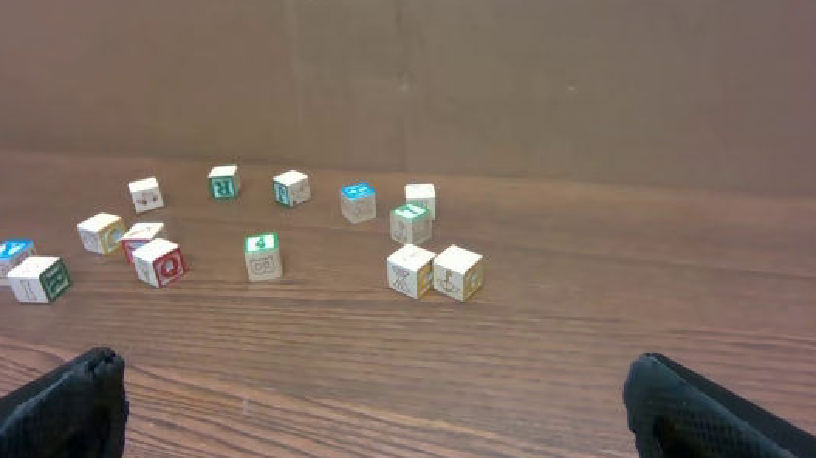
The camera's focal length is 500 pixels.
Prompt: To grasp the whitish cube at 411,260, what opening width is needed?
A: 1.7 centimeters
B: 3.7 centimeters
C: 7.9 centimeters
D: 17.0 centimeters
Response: B: 3.7 centimeters

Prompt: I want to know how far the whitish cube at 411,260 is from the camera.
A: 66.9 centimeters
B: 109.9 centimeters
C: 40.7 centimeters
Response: C: 40.7 centimeters

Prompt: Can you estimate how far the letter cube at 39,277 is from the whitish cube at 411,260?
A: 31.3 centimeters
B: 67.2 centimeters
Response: A: 31.3 centimeters

